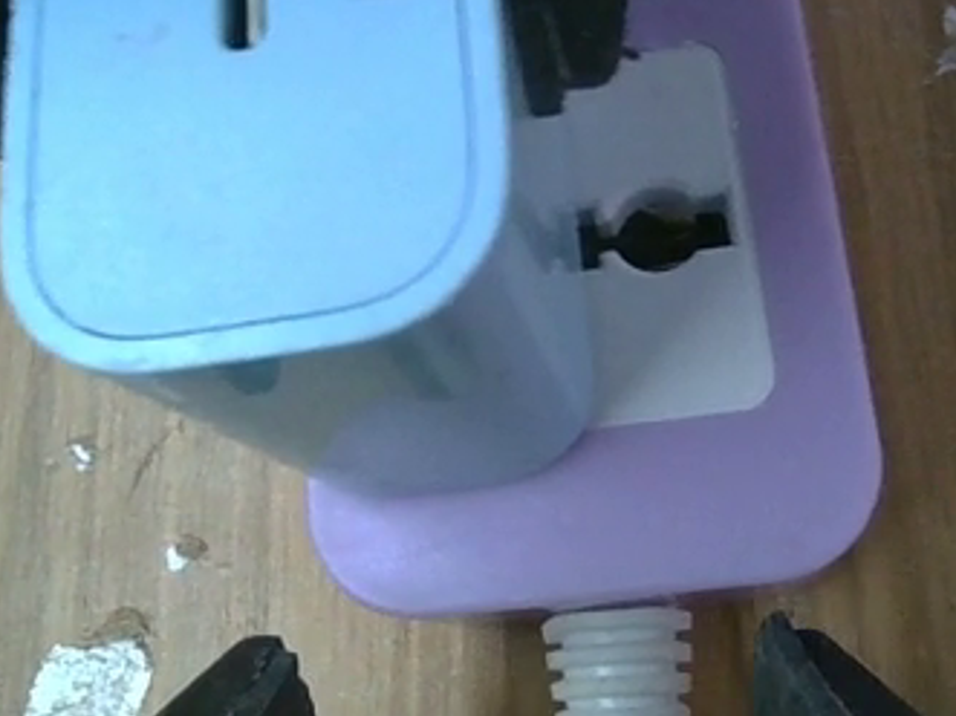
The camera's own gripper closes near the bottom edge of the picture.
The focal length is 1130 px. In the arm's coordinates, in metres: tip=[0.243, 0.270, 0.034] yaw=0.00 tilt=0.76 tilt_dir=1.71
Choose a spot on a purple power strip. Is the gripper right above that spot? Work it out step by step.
Purple power strip: at (732, 500)
Where the gripper would land: (541, 696)
Offset right in the picture ≈ 0.017 m
Offset up in the picture ≈ 0.015 m
Picture right, in the arm's axes = (cos(yaw), sin(yaw)) = (cos(0.00), sin(0.00)) = (1.000, 0.000)
Picture up, in the arm's axes = (-sin(yaw), cos(yaw)) = (0.000, 1.000)
Move = offset right × picture right + offset up × picture up = 0.017 × (1.000, 0.000) + 0.015 × (0.000, 1.000) = (0.017, 0.015) m
New position = tip + move = (0.243, 0.270) + (0.017, 0.015) = (0.260, 0.285) m
Length of the move = √(0.017² + 0.015²) = 0.023 m
Lined up (within 0.02 m)? 0.023 ≥ 0.02, so no
